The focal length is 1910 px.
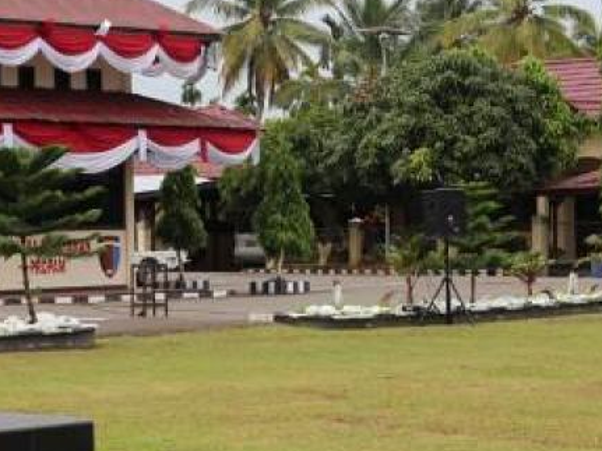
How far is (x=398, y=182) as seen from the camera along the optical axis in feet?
152

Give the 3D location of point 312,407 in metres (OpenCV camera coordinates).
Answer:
(0.08, 1.37, 14.39)

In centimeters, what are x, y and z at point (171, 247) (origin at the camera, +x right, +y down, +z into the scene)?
(-316, 55, 4661)

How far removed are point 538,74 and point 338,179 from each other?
5687mm

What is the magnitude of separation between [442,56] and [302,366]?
93.7ft

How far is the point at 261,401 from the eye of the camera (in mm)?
14888

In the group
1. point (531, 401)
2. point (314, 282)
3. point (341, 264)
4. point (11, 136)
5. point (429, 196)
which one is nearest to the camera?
point (531, 401)

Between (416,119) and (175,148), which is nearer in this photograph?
(175,148)

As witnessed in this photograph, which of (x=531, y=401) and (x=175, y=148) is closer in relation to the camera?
(x=531, y=401)

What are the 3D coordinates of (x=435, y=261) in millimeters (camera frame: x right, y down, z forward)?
(1875, 508, 26663)

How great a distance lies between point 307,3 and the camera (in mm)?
58698

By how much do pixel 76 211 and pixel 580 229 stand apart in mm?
17295

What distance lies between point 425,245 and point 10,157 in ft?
19.2

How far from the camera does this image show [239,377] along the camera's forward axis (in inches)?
678

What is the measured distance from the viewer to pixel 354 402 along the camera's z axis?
14.7 m

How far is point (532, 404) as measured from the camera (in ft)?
47.7

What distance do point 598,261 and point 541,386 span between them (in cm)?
2411

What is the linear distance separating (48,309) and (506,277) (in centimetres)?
1465

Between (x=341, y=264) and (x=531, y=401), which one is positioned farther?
(x=341, y=264)

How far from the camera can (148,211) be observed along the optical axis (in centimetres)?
5099

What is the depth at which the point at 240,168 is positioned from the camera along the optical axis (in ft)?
158

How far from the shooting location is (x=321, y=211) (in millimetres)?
51702

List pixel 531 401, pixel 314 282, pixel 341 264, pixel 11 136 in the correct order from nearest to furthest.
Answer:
1. pixel 531 401
2. pixel 11 136
3. pixel 314 282
4. pixel 341 264
